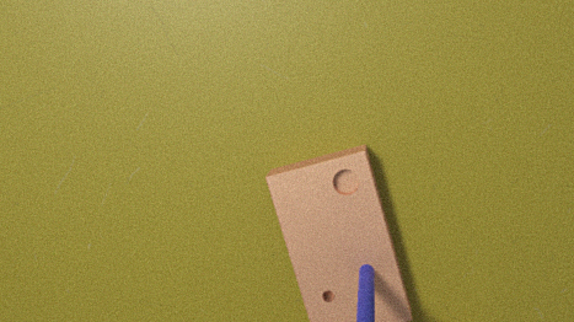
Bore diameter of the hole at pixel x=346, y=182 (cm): 1
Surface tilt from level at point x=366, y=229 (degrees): 0
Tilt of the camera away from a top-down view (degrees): 15
